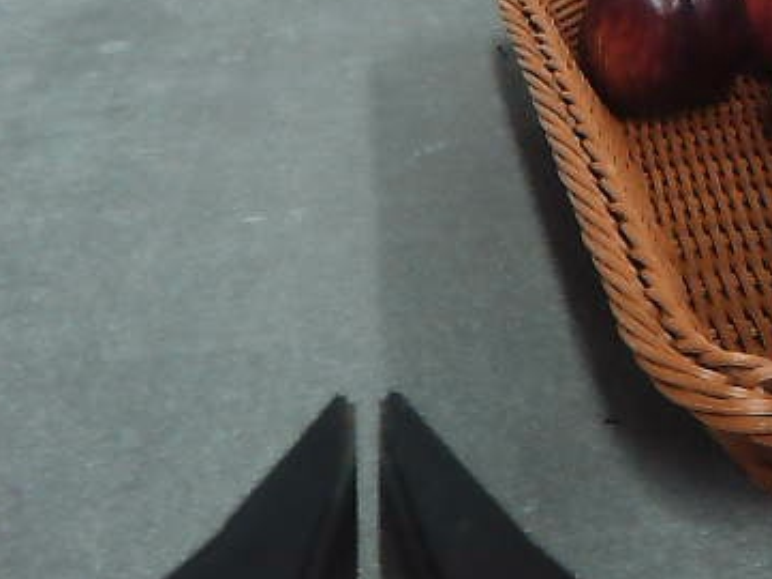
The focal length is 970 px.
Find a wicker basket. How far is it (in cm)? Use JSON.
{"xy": [683, 199], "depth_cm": 33.7}
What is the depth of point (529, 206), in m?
0.36
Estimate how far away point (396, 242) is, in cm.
35.4
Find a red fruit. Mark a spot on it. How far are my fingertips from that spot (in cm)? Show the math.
Where the fingertips would meet: at (376, 424), depth ~ 12.3 cm
Red fruit: at (664, 30), depth ~ 35.5 cm
Forward = object depth - fingertip depth = 35.5 - 12.3 = 23.2 cm
Right of the fingertips ~ 10.7 cm
Down from the fingertips ~ -8.8 cm
Straight-line distance = sqrt(forward**2 + right**2 + down**2) = sqrt(23.2**2 + 10.7**2 + (-8.8)**2) = 27.0 cm
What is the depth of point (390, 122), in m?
0.43
